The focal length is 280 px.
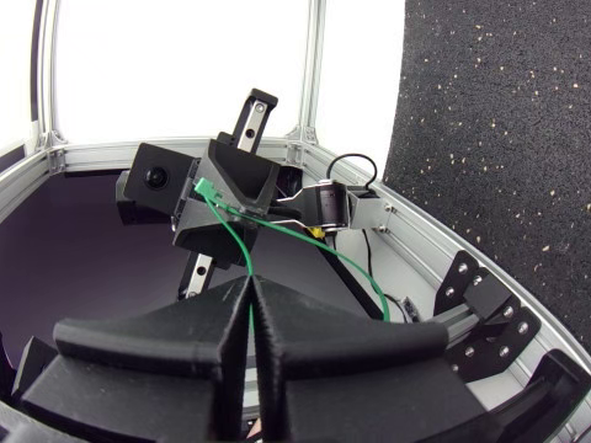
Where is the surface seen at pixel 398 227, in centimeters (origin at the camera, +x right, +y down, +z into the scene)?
(17.2, 1.0, 44.5)

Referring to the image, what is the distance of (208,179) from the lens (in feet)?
0.46

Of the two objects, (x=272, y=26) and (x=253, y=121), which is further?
(x=272, y=26)

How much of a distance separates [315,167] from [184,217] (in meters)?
0.59

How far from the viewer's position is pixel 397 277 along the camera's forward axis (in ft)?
1.64

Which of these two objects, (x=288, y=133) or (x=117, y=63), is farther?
(x=288, y=133)

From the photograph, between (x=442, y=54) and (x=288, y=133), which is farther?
(x=288, y=133)

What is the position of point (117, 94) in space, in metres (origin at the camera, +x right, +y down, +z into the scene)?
(-0.464, -0.341, 0.578)

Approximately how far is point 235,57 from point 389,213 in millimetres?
565

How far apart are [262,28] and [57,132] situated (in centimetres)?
64.9

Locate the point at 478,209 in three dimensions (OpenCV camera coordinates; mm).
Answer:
(248, -12, 318)

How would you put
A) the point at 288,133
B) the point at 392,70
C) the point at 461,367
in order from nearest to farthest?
the point at 461,367 < the point at 392,70 < the point at 288,133

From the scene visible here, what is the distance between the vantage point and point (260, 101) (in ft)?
0.59

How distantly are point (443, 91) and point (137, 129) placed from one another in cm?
72.3

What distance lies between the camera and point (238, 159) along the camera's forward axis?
16.8 cm

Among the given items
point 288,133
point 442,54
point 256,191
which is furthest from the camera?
point 288,133

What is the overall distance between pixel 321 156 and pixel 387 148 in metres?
0.21

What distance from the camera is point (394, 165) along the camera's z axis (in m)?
0.47

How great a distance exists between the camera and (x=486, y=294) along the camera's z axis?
253mm

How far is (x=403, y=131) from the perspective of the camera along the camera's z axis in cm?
44.2

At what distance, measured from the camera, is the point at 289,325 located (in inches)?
2.16

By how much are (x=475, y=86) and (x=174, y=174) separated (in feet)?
1.25

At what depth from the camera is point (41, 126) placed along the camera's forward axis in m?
0.48
